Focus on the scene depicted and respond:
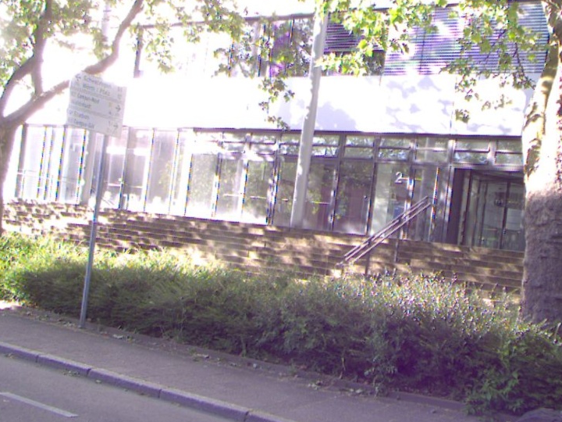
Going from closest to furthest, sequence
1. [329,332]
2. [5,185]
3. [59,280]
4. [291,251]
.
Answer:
[329,332] < [59,280] < [5,185] < [291,251]

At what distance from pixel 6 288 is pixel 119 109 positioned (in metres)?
3.58

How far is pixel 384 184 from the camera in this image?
24.6 m

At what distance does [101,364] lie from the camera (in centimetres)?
899

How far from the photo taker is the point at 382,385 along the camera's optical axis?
28.5 feet

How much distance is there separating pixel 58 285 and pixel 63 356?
3.03 m

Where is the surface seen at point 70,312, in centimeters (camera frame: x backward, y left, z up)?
(-1193, 323, -151)

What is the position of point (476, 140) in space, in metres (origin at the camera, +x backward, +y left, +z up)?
(-22.20, -5.67, 1.96)

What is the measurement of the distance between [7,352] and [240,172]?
22555 mm

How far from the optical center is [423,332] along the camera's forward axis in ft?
28.4

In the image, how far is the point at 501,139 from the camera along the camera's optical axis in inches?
858

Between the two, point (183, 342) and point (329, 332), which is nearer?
point (329, 332)

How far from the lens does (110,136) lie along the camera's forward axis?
11.5 m

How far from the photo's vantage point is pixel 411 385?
869 centimetres

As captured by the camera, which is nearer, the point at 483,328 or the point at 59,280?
the point at 483,328

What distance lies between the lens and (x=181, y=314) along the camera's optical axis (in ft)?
35.1

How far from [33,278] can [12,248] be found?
1.64 metres

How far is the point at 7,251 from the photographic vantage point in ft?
45.3

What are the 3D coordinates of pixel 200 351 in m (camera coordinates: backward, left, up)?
(-10.31, 1.08, -1.82)

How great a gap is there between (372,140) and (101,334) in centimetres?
1970

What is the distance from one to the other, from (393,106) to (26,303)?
14.1m

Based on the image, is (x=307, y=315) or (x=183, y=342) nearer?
(x=307, y=315)

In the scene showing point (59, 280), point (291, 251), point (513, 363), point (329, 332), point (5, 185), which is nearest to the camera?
point (513, 363)
